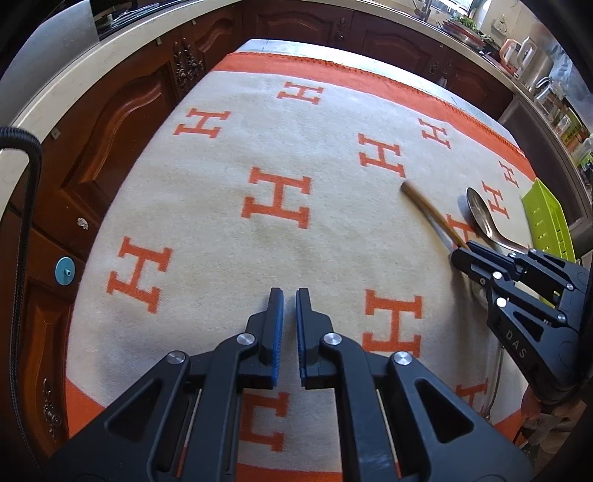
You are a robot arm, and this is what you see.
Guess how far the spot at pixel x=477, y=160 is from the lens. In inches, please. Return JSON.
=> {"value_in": 8.8}
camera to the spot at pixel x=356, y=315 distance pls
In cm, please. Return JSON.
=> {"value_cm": 13.2}
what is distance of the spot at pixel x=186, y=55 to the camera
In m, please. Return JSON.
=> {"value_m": 0.329}
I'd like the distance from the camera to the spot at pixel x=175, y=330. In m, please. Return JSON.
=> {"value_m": 0.117}
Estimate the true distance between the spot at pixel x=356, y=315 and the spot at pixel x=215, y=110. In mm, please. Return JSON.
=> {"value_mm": 227}
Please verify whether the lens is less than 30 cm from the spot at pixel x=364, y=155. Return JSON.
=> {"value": true}
